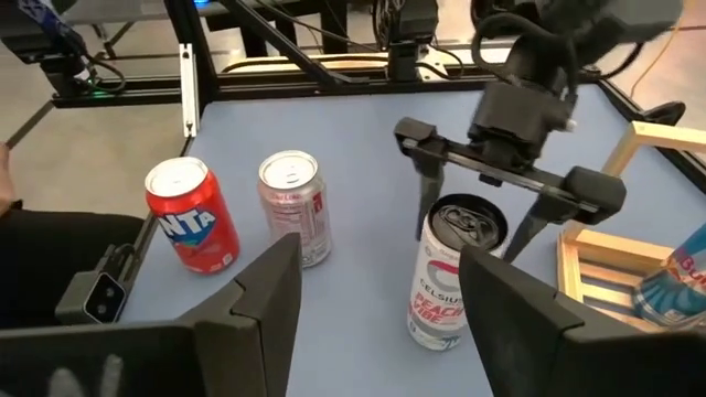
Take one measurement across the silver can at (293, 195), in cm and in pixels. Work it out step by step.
Physical size ~ 13.0 cm
Edges: (281, 151), (312, 265)
Size in the image = sqrt((312 - 281)**2 + (265 - 151)**2) = 118 px
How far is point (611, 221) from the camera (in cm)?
47.0
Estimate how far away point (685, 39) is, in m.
3.28
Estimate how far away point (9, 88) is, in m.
2.86
